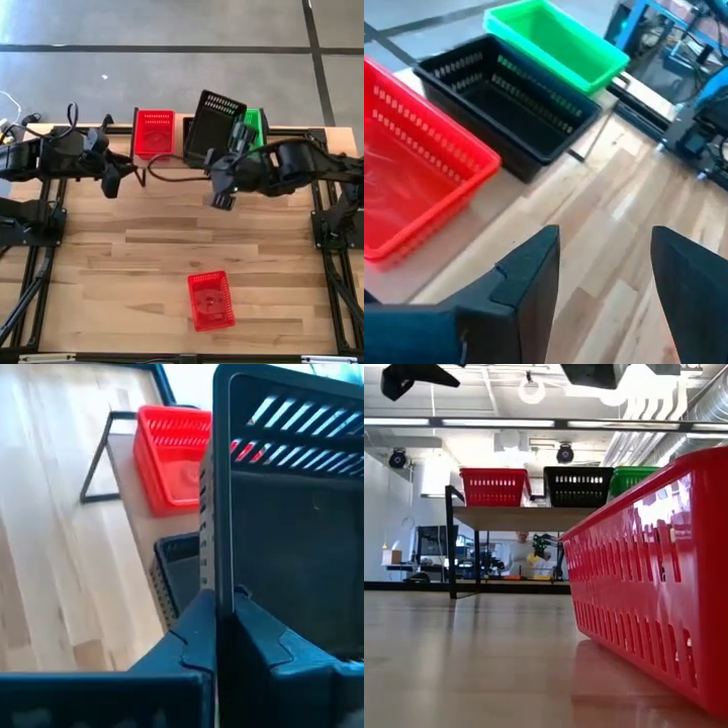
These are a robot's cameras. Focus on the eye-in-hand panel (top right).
> Is the gripper to the left of the black basket at column 509, row 101 in the image? True or false?
false
> Is the gripper to the left of the green basket at column 554, row 41 in the image? True or false?
false
> Tell me the distance from the camera to the black basket at column 509, row 101. Reply in plain English.
The photo places the black basket at column 509, row 101 at a depth of 394 millimetres.
> Which vertical way does the arm shift, in its camera's picture, to aim straight at the black basket at column 509, row 101? Reply in plain English.
In the camera picture, the vertical way to aim at the black basket at column 509, row 101 is up.
